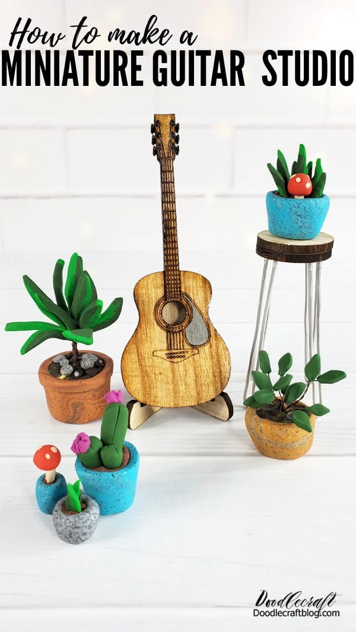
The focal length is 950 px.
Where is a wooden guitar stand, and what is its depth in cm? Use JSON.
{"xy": [206, 407], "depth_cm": 40.8}
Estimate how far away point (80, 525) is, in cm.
32.8
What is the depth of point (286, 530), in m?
0.340
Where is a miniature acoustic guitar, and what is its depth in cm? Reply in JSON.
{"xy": [174, 314], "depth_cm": 39.6}
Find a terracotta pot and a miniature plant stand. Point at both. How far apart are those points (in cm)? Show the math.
Terracotta pot: pixel (76, 393), depth ≈ 39.1 cm
Miniature plant stand: pixel (311, 298), depth ≈ 40.5 cm
Difference in the image plane ≈ 10.6 cm
Depth difference = 40.5 - 39.1 = 1.4 cm
Total distance = sqrt(difference in the image plane^2 + depth difference^2) = sqrt(10.6^2 + 1.4^2) = 10.7 cm
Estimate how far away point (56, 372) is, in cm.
39.6
